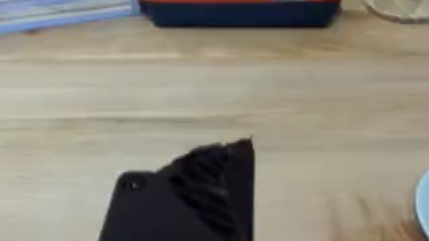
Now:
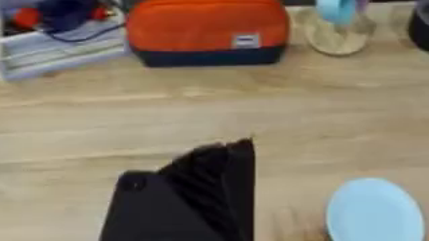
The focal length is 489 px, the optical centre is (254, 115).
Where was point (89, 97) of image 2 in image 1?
[78, 55]
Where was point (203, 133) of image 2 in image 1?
[226, 100]
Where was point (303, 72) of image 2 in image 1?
[364, 37]
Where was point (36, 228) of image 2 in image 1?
out of view
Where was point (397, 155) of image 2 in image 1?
out of view
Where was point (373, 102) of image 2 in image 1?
out of view
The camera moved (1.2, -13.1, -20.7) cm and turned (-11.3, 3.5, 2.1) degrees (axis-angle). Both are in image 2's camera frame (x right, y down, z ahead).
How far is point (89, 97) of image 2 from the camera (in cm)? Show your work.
In image 1: (78, 55)
Lens distortion: small
Corrected for the turn = (78, 55) rotated by (11.3, -3.5, -2.1) degrees = (30, -42)
Disparity in y = -42 - 97 = -139 px
Pixels from centre = -42 - 115 = -157 px
Depth = (focal length * move down - pixels from centre * move ahead) / disparity = (489 * (-13.1) - (-157) * (-20.7)) / (-139) = (-6405.9 - 3249.9) / (-139) = -9655.8 / (-139) = 69.5 cm
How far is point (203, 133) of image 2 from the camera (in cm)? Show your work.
In image 1: (226, 100)
Lens distortion: small
Corrected for the turn = (226, 100) rotated by (11.3, -3.5, -2.1) degrees = (192, 3)
Disparity in y = 3 - 133 = -130 px
Pixels from centre = 3 - 115 = -112 px
Depth = (focal length * move down - pixels from centre * move ahead) / disparity = (489 * (-13.1) - (-112) * (-20.7)) / (-130) = (-6405.9 - 2318.4) / (-130) = -8724.3 / (-130) = 67.1 cm
